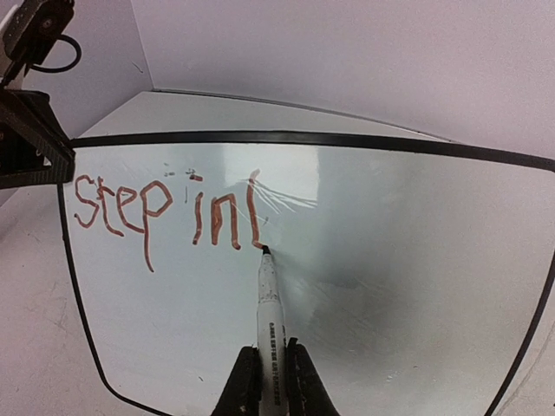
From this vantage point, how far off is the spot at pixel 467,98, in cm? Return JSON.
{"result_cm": 40.6}
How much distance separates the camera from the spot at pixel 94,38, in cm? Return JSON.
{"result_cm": 53.7}
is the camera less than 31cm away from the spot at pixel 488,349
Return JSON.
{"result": true}
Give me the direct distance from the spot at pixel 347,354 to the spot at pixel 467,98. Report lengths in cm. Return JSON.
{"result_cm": 47.3}
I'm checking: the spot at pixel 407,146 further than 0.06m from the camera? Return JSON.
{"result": true}
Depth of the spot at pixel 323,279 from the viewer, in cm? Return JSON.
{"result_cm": 13.8}
